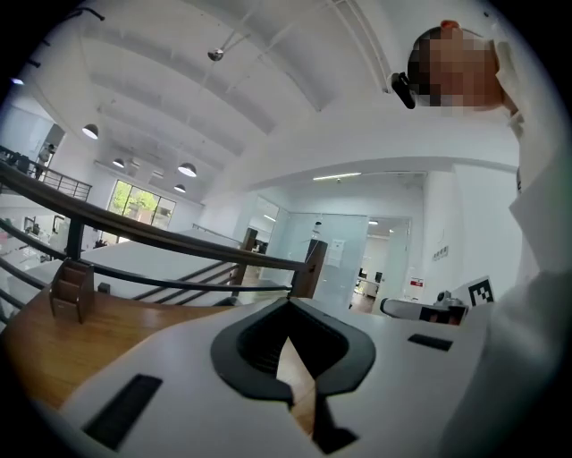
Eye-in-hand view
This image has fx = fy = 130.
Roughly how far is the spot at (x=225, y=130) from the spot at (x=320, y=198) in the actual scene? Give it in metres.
approx. 3.206 m
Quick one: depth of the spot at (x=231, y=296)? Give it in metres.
approx. 2.202 m
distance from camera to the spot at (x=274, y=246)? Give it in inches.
approx. 164.8 in
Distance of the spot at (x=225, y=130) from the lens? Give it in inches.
approx. 111.9 in
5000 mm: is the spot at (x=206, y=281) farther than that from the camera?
no
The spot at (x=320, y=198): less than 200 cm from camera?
no
